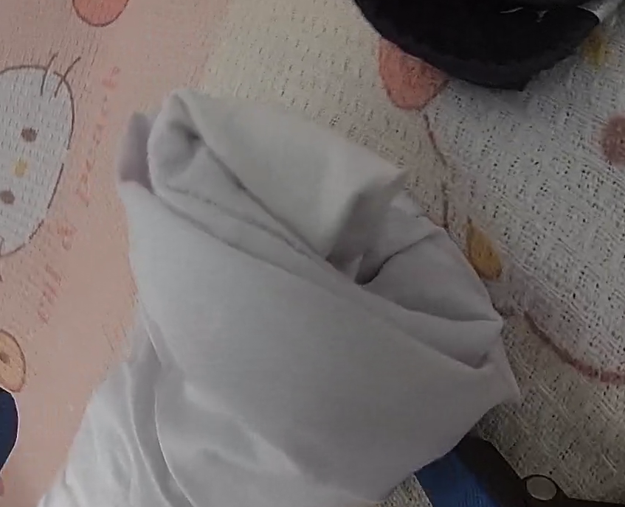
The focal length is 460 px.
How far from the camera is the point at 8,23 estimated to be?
0.284m

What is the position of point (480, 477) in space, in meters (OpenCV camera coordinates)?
(0.033, 0.040, 0.073)

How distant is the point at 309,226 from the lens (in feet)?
0.263

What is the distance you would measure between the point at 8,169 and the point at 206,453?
34.8 centimetres

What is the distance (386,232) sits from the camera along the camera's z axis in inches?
3.47

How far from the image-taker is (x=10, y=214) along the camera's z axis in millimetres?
325

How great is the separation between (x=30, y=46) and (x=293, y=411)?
0.374 m

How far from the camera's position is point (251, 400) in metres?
0.076

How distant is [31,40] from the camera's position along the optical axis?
11.60 inches

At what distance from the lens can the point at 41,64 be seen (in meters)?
0.303

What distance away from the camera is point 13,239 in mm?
328

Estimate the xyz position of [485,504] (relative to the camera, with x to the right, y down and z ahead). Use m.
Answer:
(0.032, 0.042, 0.066)

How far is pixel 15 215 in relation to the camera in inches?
12.81

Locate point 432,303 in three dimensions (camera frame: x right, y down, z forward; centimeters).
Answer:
(2.3, 0.9, 8.3)
